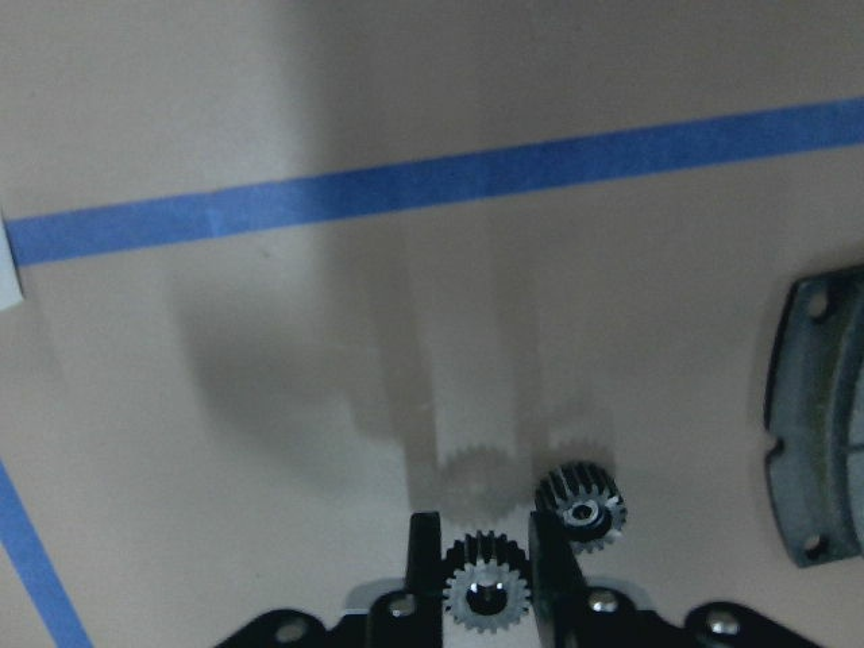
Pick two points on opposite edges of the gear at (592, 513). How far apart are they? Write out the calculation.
Real size ≈ 2.2 cm
Edge pixels: (555, 470), (615, 539)
Size in pixels = √((615 − 555)² + (539 − 470)²) = 91 px
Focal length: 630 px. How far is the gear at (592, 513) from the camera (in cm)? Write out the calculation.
Distance from the camera = focal length × real size ÷ size in pixels = 630 × 2.2 ÷ 91 = 15.2 cm
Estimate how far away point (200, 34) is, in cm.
11.8
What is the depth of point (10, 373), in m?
0.143
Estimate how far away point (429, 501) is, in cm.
16.5
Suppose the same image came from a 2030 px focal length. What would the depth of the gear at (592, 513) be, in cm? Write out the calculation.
Distance from the camera = focal length × real size ÷ size in pixels = 2030 × 2.2 ÷ 91 = 49.1 cm
